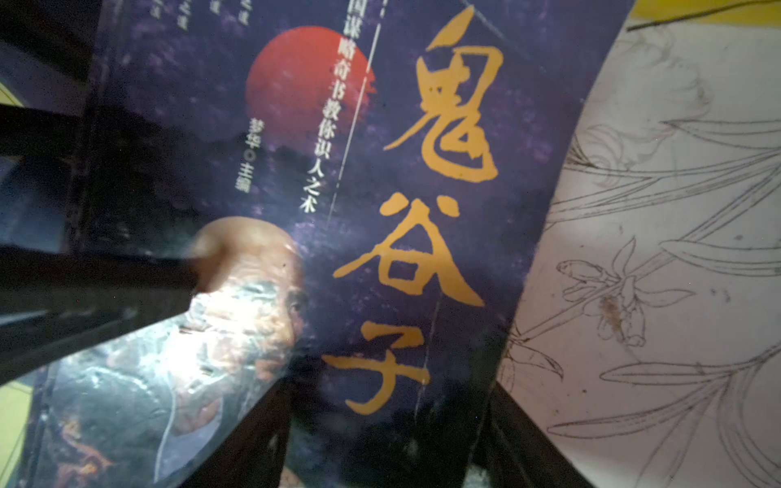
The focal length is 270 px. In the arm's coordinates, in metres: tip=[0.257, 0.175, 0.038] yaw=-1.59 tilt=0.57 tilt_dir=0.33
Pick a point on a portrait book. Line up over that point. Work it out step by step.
Portrait book: pixel (380, 211)
Going straight down, the gripper lands at: (385, 395)
Offset right in the image ≈ 0.001 m
Offset up in the image ≈ 0.058 m
Image right, in the arm's axes = (cos(yaw), sin(yaw)) = (cos(-1.59), sin(-1.59)) = (-0.019, -1.000)
Image up, in the arm's axes = (-sin(yaw), cos(yaw)) = (1.000, -0.019)
Move = offset right × image right + offset up × image up = 0.001 × (-0.019, -1.000) + 0.058 × (1.000, -0.019) = (0.058, -0.002) m
New position = tip + move = (0.257, 0.175) + (0.058, -0.002) = (0.315, 0.173) m
Distance to move = √(0.058² + (-0.002)²) = 0.058 m
Lined up to begin with (within 0.02 m)? 0.058 ≥ 0.02, so no
